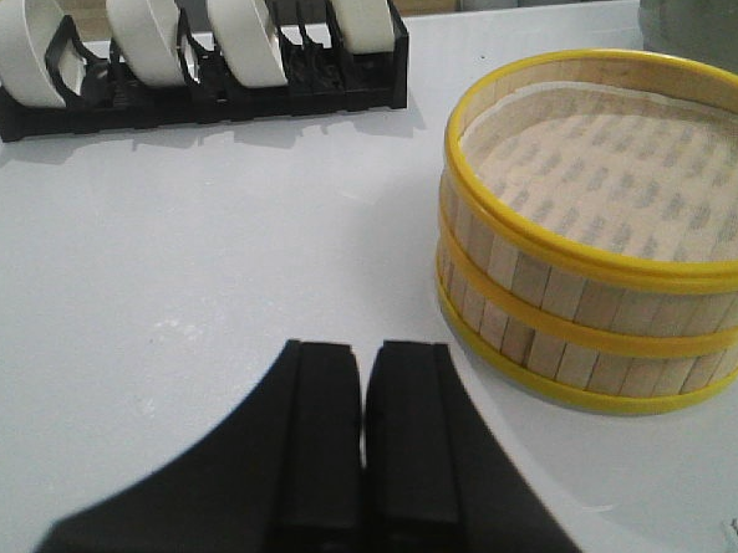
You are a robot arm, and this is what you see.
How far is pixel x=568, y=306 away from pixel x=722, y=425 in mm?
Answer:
About 139 millimetres
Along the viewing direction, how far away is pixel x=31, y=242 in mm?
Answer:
About 491 millimetres
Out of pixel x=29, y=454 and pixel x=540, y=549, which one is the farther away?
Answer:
Pixel x=29, y=454
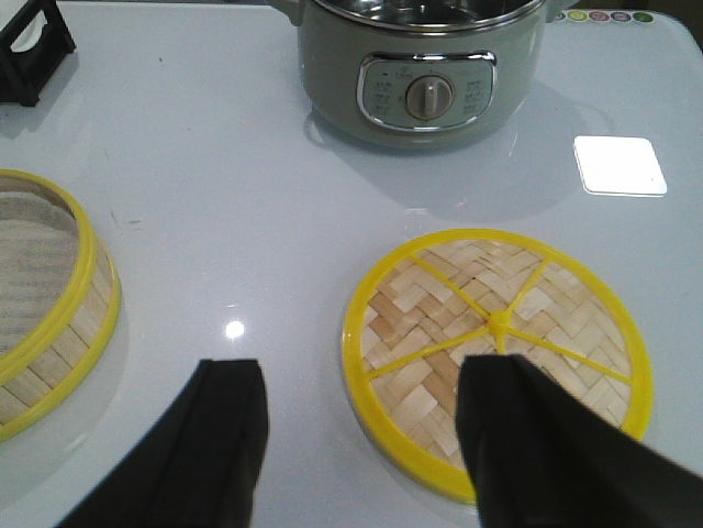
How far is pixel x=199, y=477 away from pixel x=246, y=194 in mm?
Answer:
About 460 millimetres
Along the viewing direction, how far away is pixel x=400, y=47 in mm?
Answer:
About 450 millimetres
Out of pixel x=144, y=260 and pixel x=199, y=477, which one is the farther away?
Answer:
Pixel x=144, y=260
